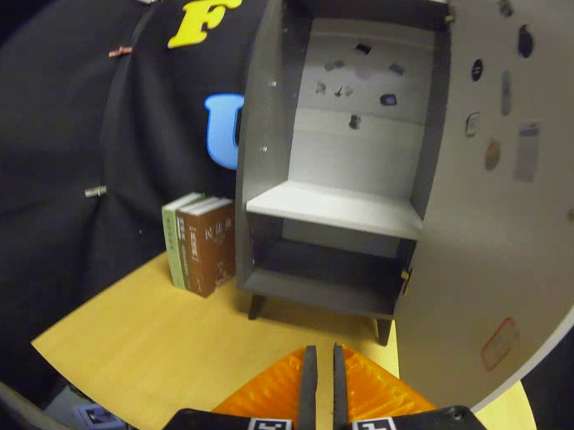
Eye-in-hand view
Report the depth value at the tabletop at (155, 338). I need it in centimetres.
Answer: 49.6 cm, roughly.
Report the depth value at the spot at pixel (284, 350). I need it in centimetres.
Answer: 49.5 cm, roughly.
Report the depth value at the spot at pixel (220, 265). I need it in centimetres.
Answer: 69.8 cm, roughly.
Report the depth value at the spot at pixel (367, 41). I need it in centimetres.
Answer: 54.7 cm, roughly.
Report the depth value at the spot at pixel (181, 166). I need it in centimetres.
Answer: 88.7 cm, roughly.
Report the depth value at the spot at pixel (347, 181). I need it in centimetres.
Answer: 70.2 cm, roughly.
